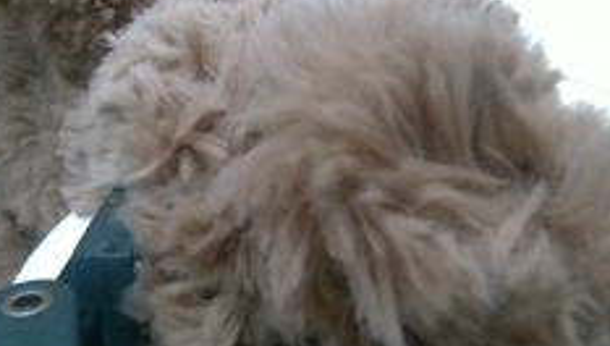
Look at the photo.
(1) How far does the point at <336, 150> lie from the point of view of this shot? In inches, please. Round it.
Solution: 3 inches.
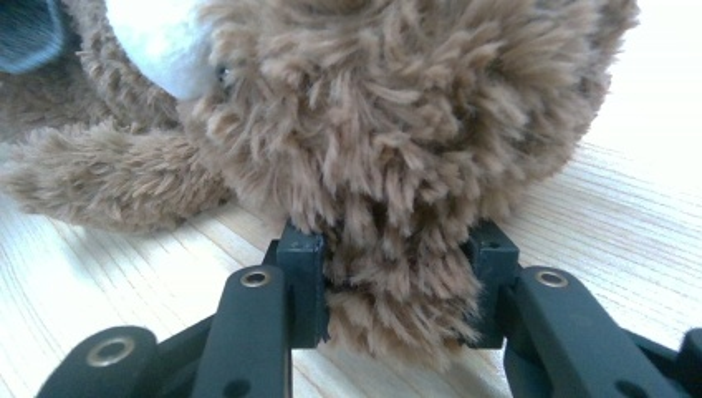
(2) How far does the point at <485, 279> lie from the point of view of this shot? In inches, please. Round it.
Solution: 3 inches.
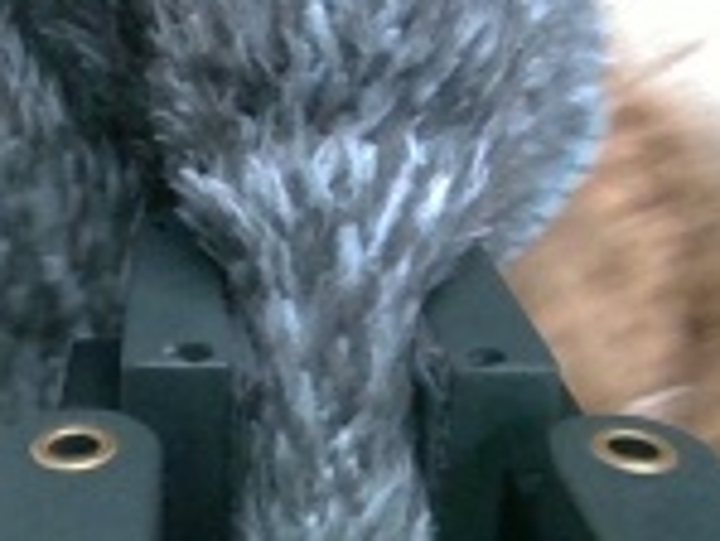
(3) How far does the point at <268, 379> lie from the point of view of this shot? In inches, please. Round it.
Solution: 3 inches.
